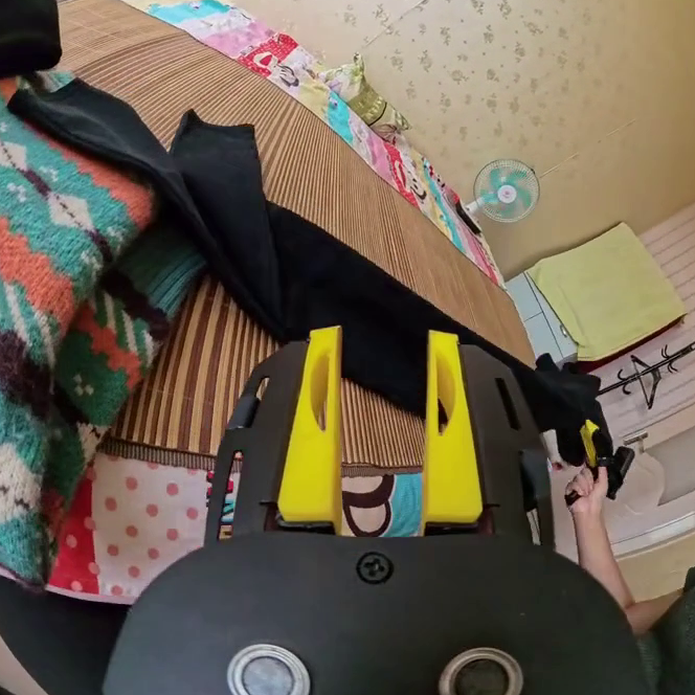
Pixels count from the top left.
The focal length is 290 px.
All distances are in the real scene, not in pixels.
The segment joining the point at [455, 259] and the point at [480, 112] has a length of 99.3cm.
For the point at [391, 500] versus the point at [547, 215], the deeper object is the point at [547, 215].
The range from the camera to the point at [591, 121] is 102.1cm.
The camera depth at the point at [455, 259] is 94.5cm.
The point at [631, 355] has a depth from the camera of 158.5cm.
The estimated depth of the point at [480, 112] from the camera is 113.8cm.
